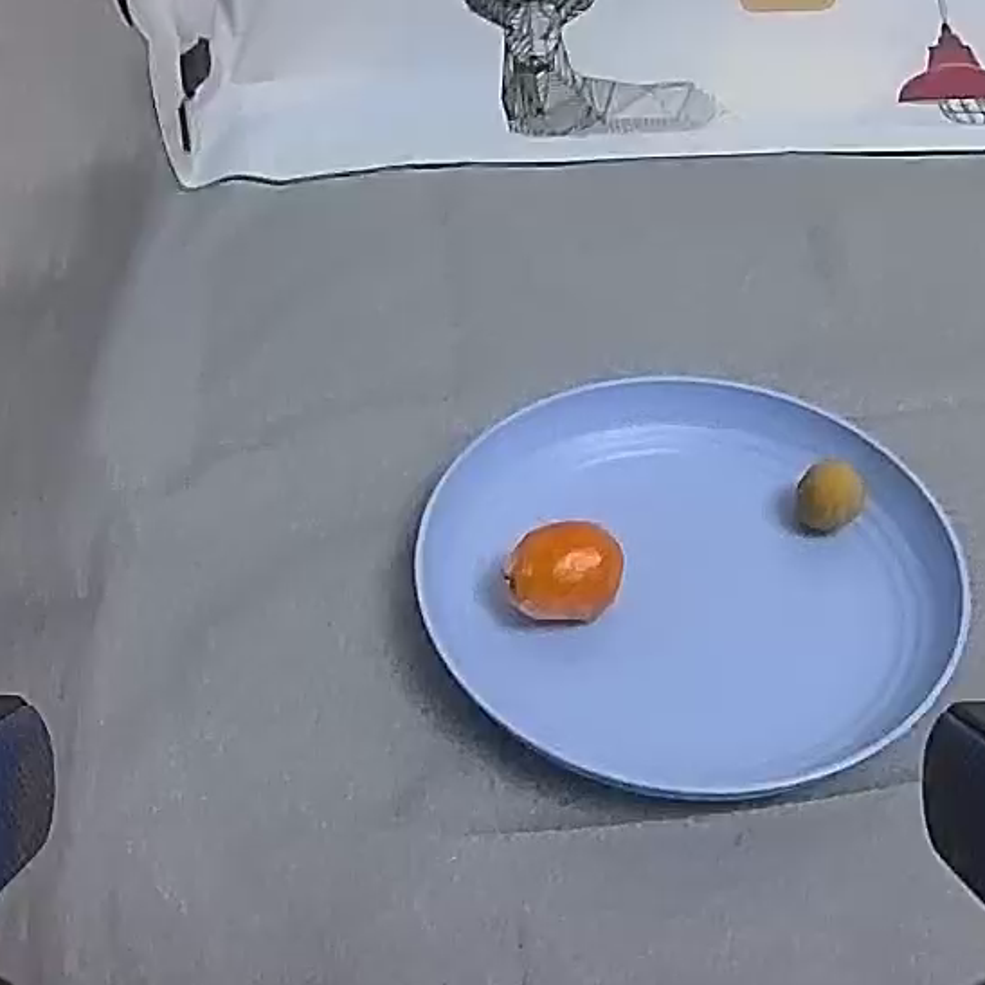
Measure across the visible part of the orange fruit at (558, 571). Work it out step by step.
Physical span ≈ 4.1 cm
Opposite edges: (505, 571), (622, 571)
Span in the image = 622 - 505 = 117 px
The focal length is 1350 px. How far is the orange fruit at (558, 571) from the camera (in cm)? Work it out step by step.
Distance from the camera = focal length × physical span / span in the image = 1350 × 4.1 / 117 = 47.3 cm
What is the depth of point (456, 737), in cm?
44.1
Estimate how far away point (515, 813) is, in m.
0.419
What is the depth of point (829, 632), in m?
0.470
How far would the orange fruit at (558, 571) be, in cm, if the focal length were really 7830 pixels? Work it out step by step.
Distance from the camera = focal length × physical span / span in the image = 7830 × 4.1 / 117 = 274.4 cm
